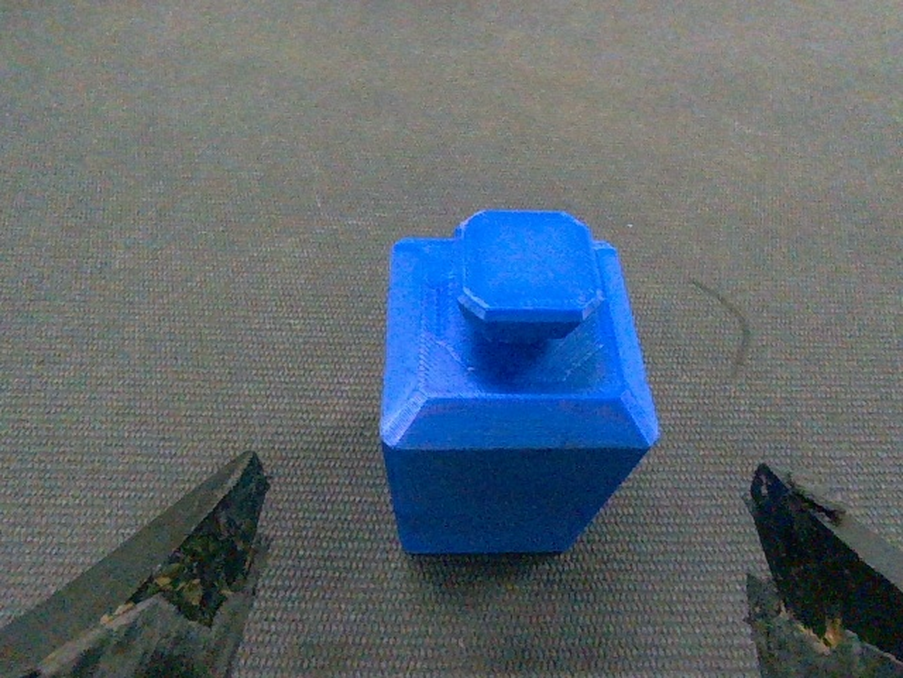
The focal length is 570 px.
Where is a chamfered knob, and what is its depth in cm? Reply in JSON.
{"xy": [515, 396], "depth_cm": 9.0}
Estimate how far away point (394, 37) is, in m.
0.309
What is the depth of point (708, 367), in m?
0.187
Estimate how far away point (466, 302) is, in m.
0.083
